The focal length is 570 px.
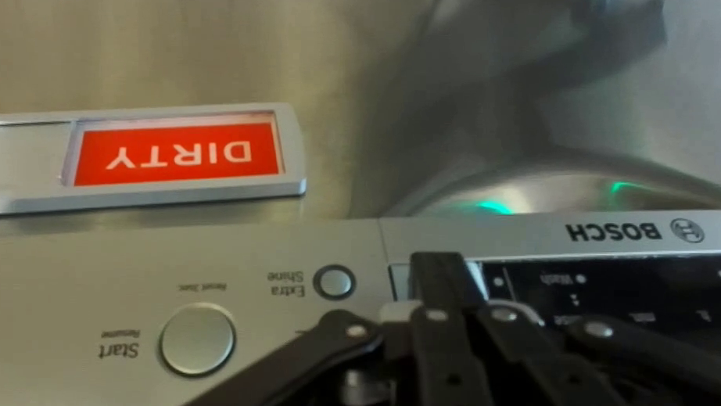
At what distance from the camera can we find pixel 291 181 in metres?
0.216

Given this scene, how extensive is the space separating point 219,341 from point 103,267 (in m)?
0.047

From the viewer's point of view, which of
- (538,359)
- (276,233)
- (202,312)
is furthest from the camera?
(276,233)

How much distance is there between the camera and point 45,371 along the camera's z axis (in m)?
0.152

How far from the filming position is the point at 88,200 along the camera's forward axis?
0.198 m

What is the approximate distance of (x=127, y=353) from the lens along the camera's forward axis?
0.513ft

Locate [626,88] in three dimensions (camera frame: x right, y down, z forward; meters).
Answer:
(0.142, -0.061, 0.320)

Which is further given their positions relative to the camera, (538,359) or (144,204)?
(144,204)

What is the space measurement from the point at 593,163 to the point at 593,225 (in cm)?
6.4

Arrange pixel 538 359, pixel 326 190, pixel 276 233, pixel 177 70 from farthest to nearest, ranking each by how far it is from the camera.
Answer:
pixel 177 70 → pixel 326 190 → pixel 276 233 → pixel 538 359

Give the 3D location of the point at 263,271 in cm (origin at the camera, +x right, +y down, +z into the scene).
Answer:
(-3.1, 2.2, 17.9)

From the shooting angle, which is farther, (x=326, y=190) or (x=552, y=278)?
(x=326, y=190)

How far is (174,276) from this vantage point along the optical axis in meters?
0.175

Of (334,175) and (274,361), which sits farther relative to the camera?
(334,175)

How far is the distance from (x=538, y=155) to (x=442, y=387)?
18.8cm

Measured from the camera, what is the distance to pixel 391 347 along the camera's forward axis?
123 mm

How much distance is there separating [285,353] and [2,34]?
0.894 feet

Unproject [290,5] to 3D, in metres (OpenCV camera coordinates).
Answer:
(-0.042, -0.118, 0.349)

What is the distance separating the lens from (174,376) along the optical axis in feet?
0.505

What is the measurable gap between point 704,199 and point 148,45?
27.1 cm

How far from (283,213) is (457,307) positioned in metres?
0.094

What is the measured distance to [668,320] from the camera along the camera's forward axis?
0.187 meters

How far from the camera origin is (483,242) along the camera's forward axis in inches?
7.76
